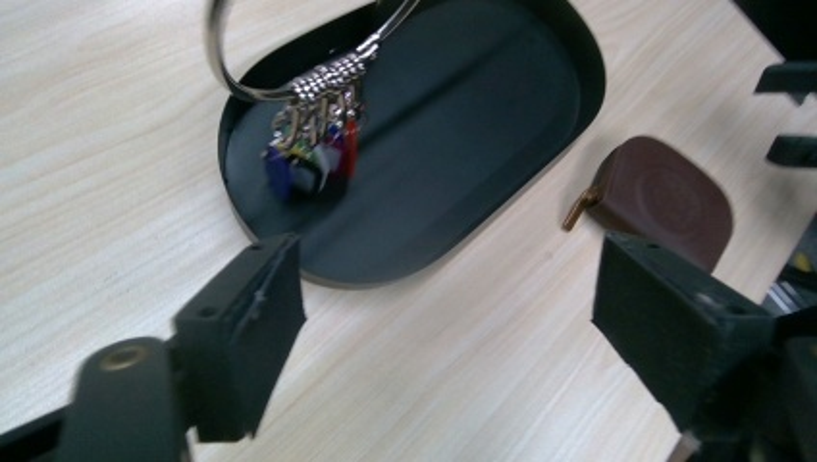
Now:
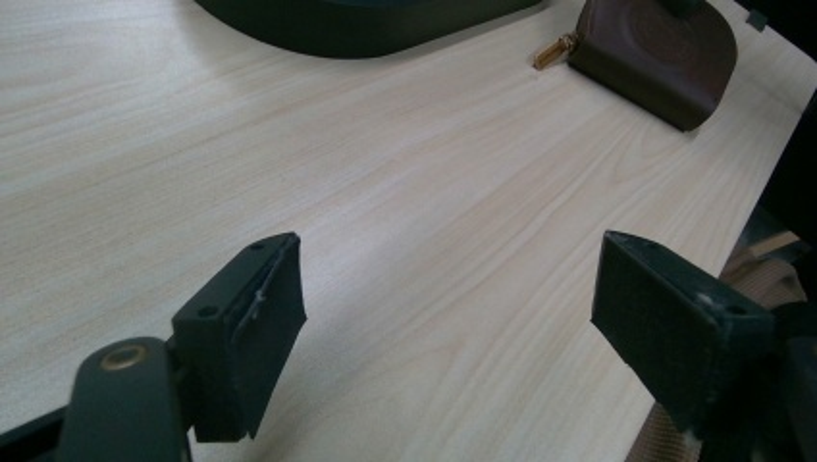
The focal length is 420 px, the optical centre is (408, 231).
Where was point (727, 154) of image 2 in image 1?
hidden
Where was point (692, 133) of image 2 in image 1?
hidden
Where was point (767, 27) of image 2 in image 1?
[813, 86]
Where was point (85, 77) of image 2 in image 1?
hidden
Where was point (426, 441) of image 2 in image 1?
out of view
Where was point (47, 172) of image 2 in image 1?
out of view
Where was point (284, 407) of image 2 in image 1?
out of view
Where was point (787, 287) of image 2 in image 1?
hidden
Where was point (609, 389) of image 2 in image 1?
out of view
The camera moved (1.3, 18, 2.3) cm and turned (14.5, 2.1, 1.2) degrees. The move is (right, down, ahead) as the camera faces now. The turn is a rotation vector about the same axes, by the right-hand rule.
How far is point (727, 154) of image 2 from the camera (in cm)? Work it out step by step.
In image 1: hidden, so can't triangulate
Estimated depth ≈ 28.9 cm
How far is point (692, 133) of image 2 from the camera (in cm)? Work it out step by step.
In image 1: hidden, so can't triangulate
Estimated depth ≈ 28.8 cm
